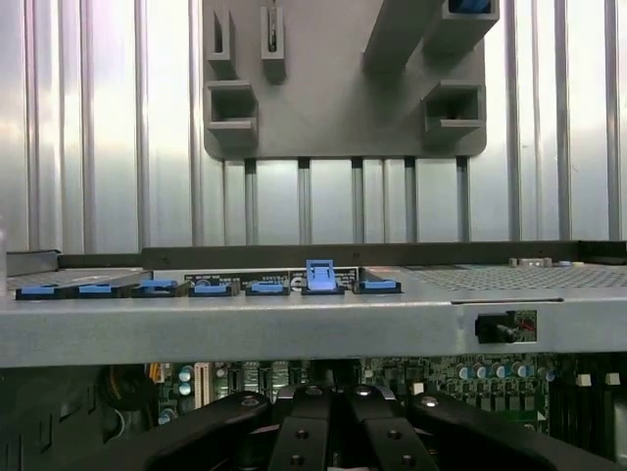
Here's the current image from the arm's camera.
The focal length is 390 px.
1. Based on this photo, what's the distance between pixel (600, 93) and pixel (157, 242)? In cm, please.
35.7
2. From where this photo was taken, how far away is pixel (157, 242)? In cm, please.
28.2
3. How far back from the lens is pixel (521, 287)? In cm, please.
15.1
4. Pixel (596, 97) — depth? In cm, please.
29.6
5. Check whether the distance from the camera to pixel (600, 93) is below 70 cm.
Yes.
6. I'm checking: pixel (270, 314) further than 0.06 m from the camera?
Yes.
